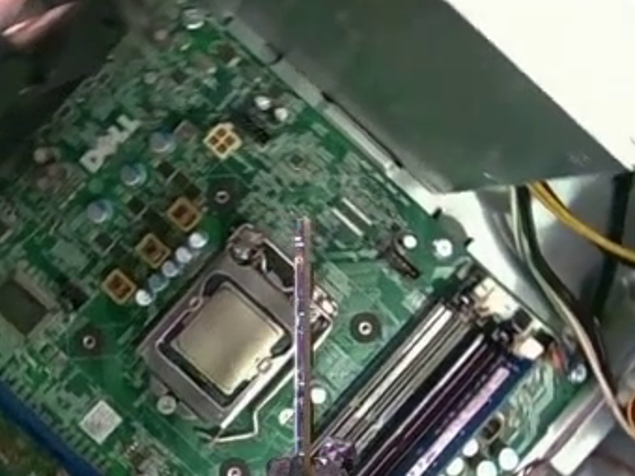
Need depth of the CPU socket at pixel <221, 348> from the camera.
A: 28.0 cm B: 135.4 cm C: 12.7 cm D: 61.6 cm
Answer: A: 28.0 cm
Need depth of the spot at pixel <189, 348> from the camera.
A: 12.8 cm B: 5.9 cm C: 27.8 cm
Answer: C: 27.8 cm
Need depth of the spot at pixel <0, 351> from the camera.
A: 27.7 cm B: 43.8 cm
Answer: A: 27.7 cm
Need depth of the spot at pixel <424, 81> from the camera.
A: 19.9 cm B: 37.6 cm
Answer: A: 19.9 cm
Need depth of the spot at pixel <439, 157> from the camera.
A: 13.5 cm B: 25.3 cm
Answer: B: 25.3 cm
